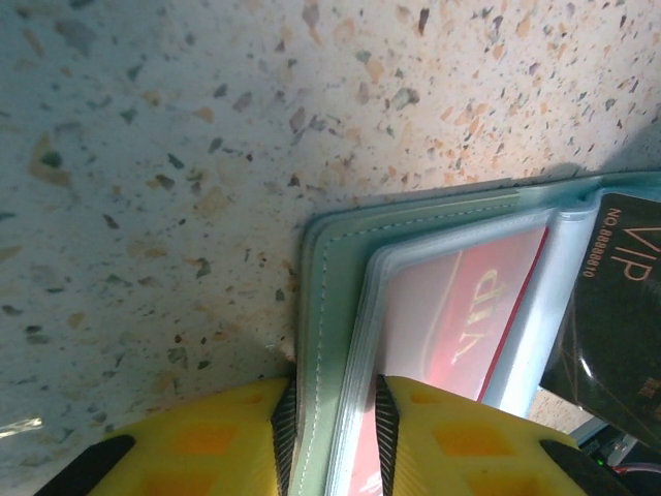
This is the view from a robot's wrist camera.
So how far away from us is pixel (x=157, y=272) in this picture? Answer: 2.4 in
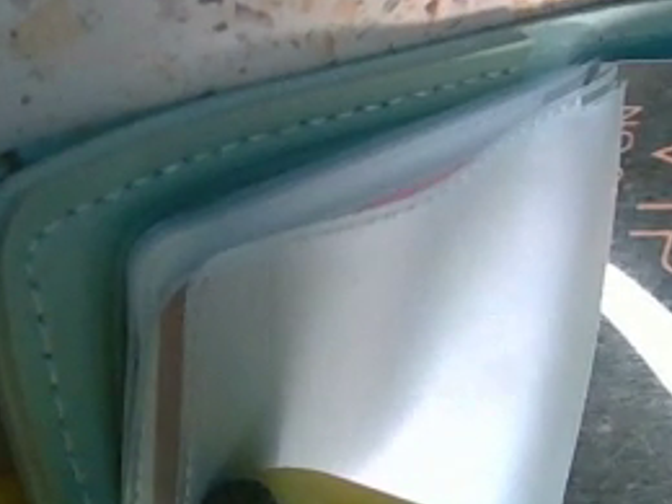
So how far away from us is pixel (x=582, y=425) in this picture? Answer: 5.0 in
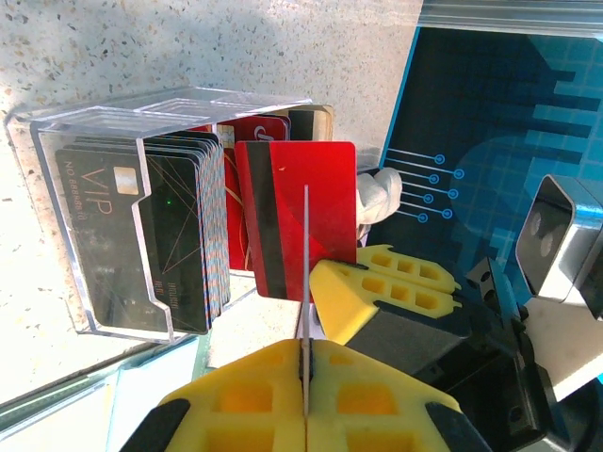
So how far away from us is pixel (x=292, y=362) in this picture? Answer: 3.0 in
